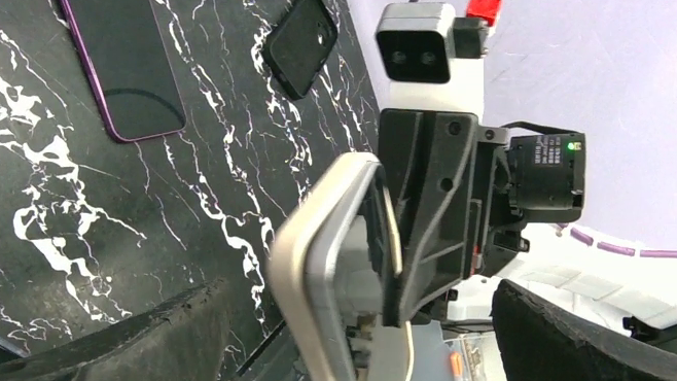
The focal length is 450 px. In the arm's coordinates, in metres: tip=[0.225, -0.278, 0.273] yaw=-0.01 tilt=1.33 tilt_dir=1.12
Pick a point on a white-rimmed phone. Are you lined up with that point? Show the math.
White-rimmed phone: pixel (334, 267)
Where the gripper would land if it went straight down: (4, 297)
Gap right in the image ≈ -0.015 m (measured parallel to the ground, though from here the point appears right of the landing spot)
Gap up in the image ≈ 0.004 m
Image right, in the arm's axes = (cos(yaw), sin(yaw)) = (cos(-0.01), sin(-0.01)) = (1.000, -0.010)
Image up, in the arm's axes = (-sin(yaw), cos(yaw)) = (0.010, 1.000)
Move = gap right * image right + gap up * image up = -0.015 * (1.000, -0.010) + 0.004 * (0.010, 1.000) = (-0.015, 0.004) m
New position = tip + move = (0.225, -0.278) + (-0.015, 0.004) = (0.210, -0.274) m
Distance to move = sqrt((-0.015)^2 + 0.004^2) = 0.016 m
Lined up (within 0.02 m)? 0.016 < 0.02, so yes
